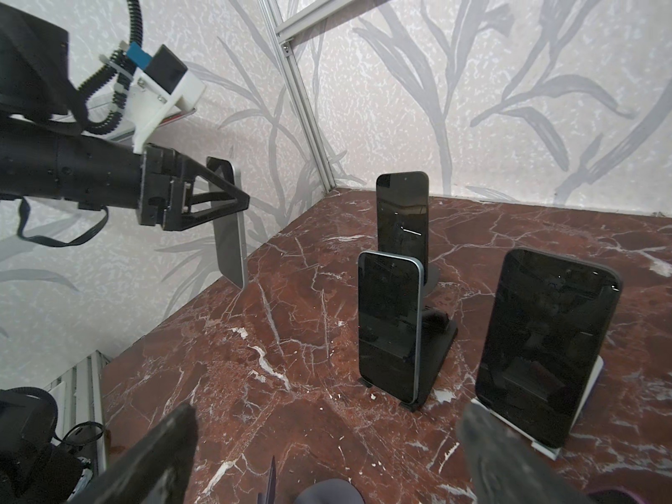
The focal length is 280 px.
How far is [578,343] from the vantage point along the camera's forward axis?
21.3 centimetres

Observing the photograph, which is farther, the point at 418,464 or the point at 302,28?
the point at 302,28

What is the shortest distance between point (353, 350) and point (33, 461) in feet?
1.237

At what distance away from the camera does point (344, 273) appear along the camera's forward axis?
53.3cm

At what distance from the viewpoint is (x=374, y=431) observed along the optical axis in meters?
0.306

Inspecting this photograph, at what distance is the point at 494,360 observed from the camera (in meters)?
0.263

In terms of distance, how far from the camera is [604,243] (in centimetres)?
40.0

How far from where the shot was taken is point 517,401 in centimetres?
25.2

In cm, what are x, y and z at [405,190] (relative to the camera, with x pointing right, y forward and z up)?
(9.0, 38.0, 7.5)

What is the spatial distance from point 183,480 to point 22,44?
0.278 metres

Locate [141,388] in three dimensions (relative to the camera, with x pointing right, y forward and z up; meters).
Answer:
(-0.334, 0.469, -0.218)

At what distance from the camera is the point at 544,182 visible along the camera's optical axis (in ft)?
1.688

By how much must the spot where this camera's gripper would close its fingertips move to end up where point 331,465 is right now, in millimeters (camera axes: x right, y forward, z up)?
(-1, 199, -157)

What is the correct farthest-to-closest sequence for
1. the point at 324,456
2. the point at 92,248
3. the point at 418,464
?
the point at 92,248 → the point at 324,456 → the point at 418,464

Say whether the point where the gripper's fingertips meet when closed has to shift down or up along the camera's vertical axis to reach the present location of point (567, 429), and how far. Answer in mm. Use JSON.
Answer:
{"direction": "down", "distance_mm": 78}

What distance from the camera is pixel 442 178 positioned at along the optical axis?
0.650 metres

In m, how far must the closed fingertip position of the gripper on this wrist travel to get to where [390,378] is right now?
0.234

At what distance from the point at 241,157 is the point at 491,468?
77.8 centimetres

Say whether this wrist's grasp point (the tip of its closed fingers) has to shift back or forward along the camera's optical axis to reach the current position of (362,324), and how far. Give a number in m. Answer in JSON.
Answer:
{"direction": "forward", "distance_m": 0.226}

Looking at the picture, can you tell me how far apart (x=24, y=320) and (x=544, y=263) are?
2.699 feet

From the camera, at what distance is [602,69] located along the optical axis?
397 millimetres

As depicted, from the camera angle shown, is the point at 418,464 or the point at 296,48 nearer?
the point at 418,464

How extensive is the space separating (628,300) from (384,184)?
0.989ft

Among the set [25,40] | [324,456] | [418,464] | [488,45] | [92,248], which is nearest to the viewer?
[25,40]

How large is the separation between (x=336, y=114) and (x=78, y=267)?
67.8cm

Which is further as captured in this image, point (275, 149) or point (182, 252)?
point (275, 149)

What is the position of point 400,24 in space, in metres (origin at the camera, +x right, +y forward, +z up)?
(0.118, 0.532, 0.394)
